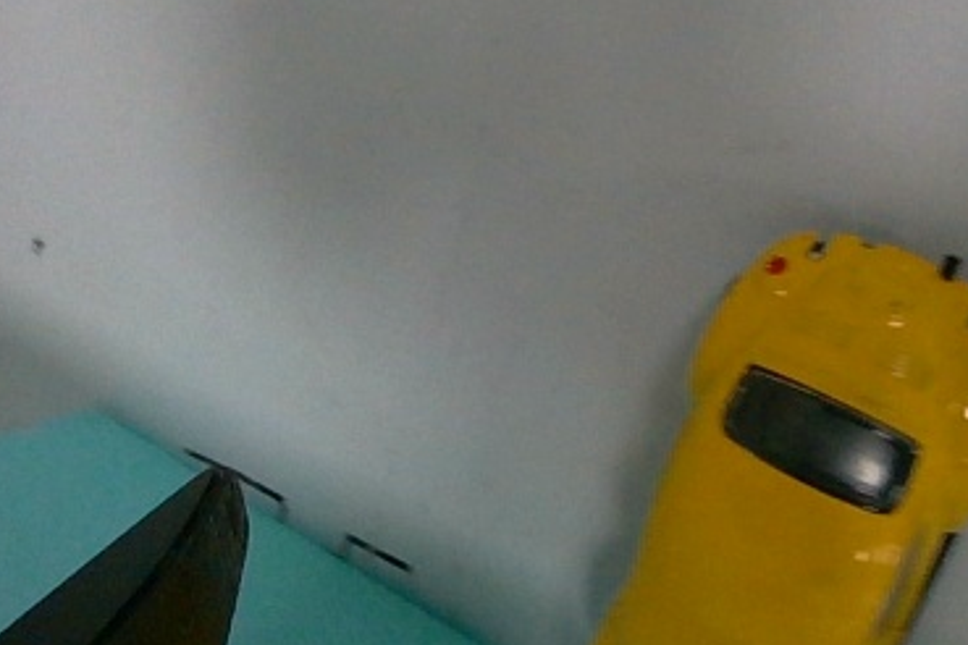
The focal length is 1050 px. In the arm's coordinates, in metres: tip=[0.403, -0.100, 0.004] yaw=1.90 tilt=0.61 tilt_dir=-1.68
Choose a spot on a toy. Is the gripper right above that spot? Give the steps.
Toy: pixel (856, 373)
Going straight down, the gripper lands at: (821, 325)
Offset right in the image ≈ 0.007 m
Offset up in the image ≈ -0.005 m
Image right, in the arm's axes = (cos(yaw), sin(yaw)) = (cos(1.90), sin(1.90)) = (-0.323, 0.946)
Image up, in the arm's axes = (-sin(yaw), cos(yaw)) = (-0.946, -0.323)
Move = offset right * image right + offset up * image up = 0.007 * (-0.323, 0.946) + (-0.005) * (-0.946, -0.323) = (0.002, 0.008) m
New position = tip + move = (0.403, -0.100) + (0.002, 0.008) = (0.405, -0.092) m
Length of the move = sqrt(0.002^2 + 0.008^2) = 0.008 m
Lined up (within 0.02 m)? 0.008 < 0.02, so yes
